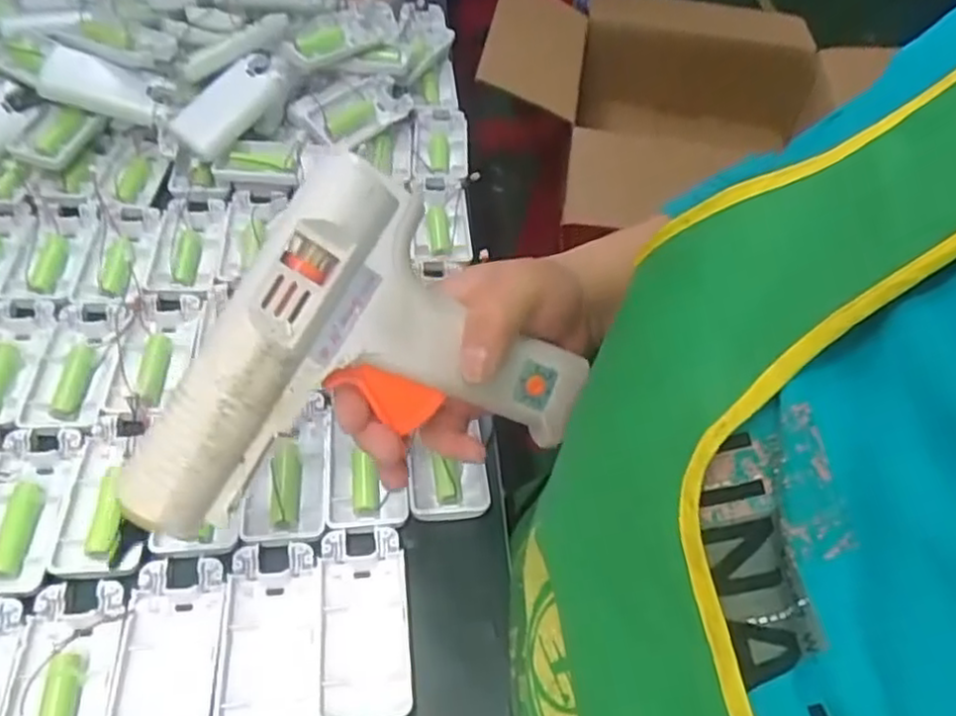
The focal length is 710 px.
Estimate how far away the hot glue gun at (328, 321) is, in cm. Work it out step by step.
Opposite edges: (379, 170), (154, 533)
Real size ≈ 18.9 cm
Apparent size = √((379 - 154)² + (533 - 170)²) = 427 px
Depth = focal length · real size / apparent size = 710 · 18.9 / 427 = 31.4 cm
